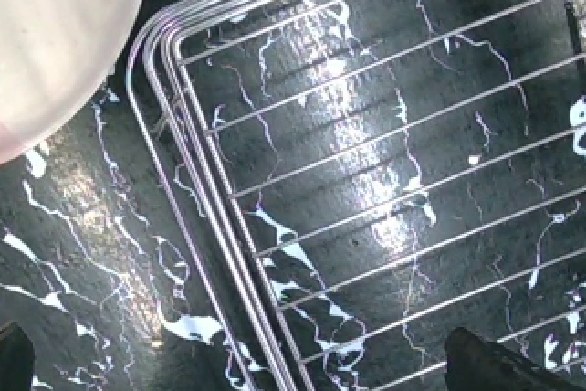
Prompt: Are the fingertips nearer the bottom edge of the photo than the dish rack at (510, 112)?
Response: Yes.

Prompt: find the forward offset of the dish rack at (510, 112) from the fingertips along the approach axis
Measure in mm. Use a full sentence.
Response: The axial distance from the jaws to the dish rack at (510, 112) is 186 millimetres.

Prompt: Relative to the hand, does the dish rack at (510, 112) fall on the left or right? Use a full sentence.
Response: To grasp the dish rack at (510, 112), the jaws have to slide right.

